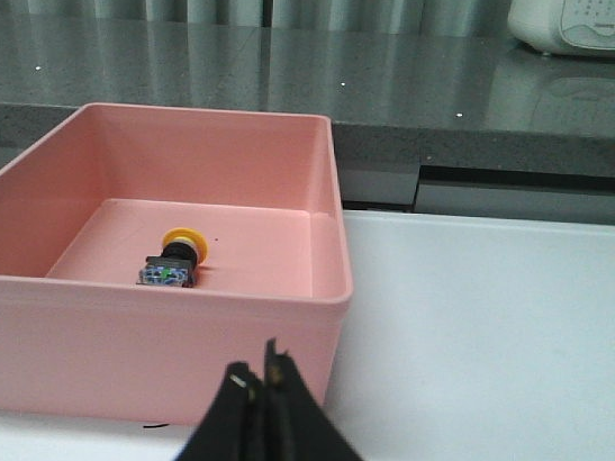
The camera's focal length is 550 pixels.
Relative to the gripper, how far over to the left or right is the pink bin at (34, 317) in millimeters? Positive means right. -115
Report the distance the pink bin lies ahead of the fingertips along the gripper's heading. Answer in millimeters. 154
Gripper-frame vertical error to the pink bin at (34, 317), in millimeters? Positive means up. -60
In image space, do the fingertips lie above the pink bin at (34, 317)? no
